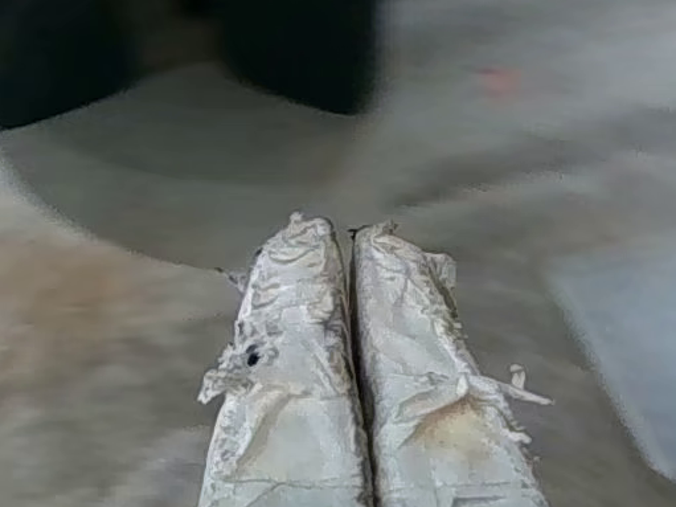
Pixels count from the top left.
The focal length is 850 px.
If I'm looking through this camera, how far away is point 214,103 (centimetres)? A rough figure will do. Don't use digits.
One hundred twenty-three centimetres.
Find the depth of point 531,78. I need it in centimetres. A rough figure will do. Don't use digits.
One hundred twenty-two centimetres.
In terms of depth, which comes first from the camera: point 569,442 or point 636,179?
Point 569,442.
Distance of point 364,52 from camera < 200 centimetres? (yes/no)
Yes.
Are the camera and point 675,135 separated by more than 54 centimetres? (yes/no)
Yes.
